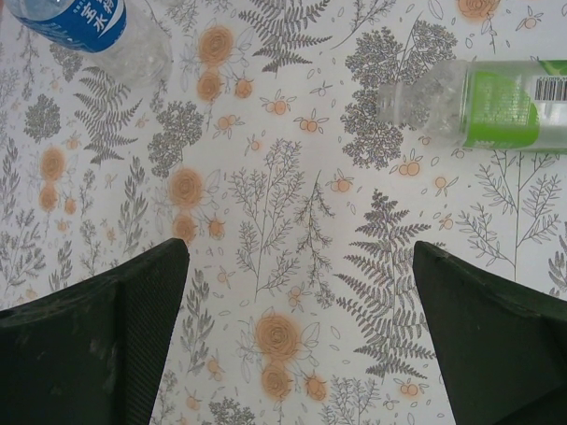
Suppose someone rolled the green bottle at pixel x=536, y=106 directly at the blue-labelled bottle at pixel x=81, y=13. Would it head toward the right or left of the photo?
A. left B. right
A. left
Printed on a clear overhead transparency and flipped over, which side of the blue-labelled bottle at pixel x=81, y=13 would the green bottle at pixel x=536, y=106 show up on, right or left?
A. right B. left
B. left
